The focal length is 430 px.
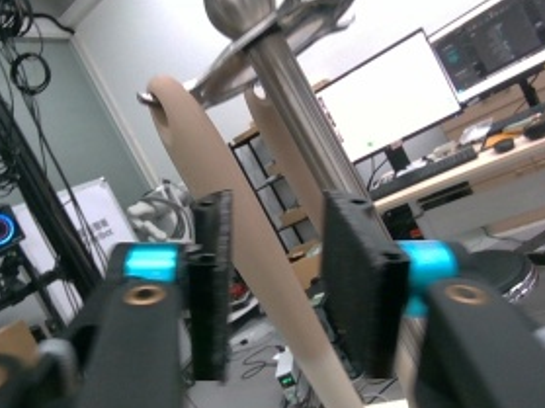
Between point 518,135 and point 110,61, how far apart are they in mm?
3372

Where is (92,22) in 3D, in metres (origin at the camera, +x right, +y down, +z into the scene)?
(-1.632, -1.648, 3.726)

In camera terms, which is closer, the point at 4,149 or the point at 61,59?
the point at 4,149

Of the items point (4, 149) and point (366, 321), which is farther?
point (4, 149)

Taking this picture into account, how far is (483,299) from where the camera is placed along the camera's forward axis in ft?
0.232

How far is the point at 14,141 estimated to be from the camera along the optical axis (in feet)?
4.611

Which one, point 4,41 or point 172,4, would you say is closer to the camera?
point 4,41

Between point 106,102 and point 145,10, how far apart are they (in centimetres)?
90.8

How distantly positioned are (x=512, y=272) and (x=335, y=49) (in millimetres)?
2287

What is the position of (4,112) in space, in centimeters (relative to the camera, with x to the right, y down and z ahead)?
(-94.6, -32.5, 141.8)

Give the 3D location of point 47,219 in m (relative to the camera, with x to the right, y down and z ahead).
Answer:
(-0.805, 0.056, 1.449)

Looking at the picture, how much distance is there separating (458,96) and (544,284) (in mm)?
840

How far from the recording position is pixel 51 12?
3.776 meters

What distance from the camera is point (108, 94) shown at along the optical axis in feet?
12.577

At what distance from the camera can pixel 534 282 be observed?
1137mm

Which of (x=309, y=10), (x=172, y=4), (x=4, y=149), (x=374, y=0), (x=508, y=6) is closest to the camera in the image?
(x=309, y=10)

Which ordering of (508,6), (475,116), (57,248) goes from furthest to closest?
(475,116) > (508,6) > (57,248)

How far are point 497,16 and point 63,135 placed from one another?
307.3 centimetres

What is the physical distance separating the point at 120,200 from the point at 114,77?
115.0cm

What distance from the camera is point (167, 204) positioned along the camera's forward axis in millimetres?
3162

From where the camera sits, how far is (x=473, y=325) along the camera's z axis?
0.211 feet

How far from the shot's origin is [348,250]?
9.4cm

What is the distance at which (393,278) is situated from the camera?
8.1 cm
